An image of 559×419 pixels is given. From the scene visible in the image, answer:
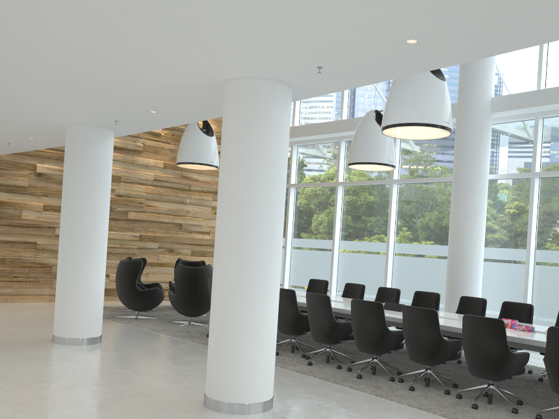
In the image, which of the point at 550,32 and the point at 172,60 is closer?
the point at 550,32

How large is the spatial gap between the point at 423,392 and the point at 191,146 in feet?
23.3

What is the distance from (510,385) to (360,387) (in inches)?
79.8

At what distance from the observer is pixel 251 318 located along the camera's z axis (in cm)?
525

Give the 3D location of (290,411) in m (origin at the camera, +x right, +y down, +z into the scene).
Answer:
(0.11, 1.92, 5.37)

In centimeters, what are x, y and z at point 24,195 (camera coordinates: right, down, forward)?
(-548, -30, 1262)

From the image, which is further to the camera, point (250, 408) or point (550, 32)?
point (250, 408)

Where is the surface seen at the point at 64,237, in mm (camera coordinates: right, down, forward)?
(-3024, 398, 8184)

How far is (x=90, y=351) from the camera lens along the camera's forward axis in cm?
767

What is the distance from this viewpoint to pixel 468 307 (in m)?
8.77

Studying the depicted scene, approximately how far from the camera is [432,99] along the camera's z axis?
22.6 feet

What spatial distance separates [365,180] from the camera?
13.5 meters

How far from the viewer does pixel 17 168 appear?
12550 millimetres

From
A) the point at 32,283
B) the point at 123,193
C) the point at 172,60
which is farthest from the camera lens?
the point at 123,193

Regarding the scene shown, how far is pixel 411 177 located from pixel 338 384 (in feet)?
22.9

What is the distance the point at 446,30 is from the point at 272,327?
297 centimetres

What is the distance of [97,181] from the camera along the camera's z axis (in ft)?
27.1

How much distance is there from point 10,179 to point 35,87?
6813 mm

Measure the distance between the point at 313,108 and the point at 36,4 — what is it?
36.6 ft

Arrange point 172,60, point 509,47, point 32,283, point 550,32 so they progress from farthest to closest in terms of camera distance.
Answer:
point 32,283 → point 172,60 → point 509,47 → point 550,32

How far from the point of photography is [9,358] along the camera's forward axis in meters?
6.97

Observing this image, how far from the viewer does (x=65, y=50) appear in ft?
16.5

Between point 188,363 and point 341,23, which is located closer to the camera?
point 341,23
